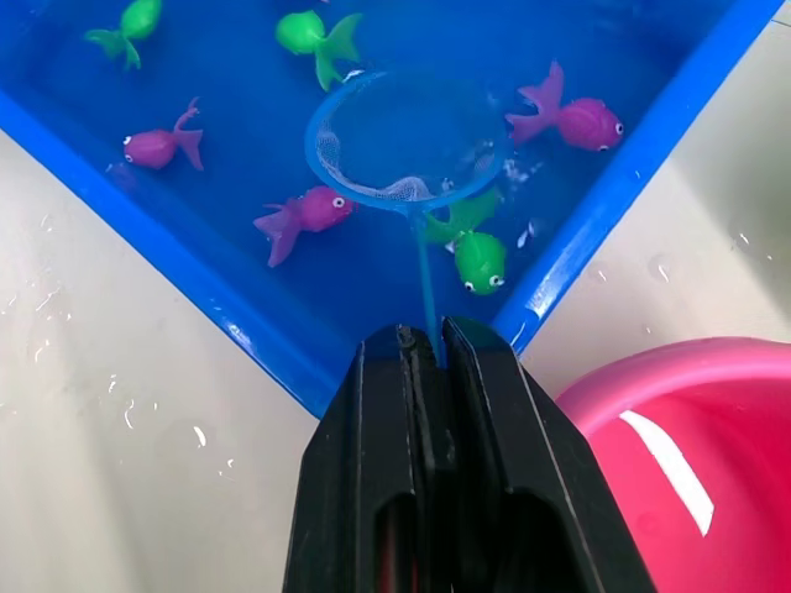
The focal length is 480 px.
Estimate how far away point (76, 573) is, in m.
0.216
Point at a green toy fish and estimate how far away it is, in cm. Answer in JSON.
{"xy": [300, 30], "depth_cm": 19.7}
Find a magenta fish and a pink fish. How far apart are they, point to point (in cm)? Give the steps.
Magenta fish: at (150, 148), depth ~ 21.0 cm
Pink fish: at (588, 126), depth ~ 18.2 cm
Gap in the image plane ~ 18.1 cm
Depth gap = 21.0 - 18.2 = 2.8 cm
Straight-line distance = sqrt(gap in the image plane**2 + depth gap**2) = sqrt(18.1**2 + 2.8**2) = 18.3 cm
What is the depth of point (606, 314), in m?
0.193
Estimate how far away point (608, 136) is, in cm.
18.3
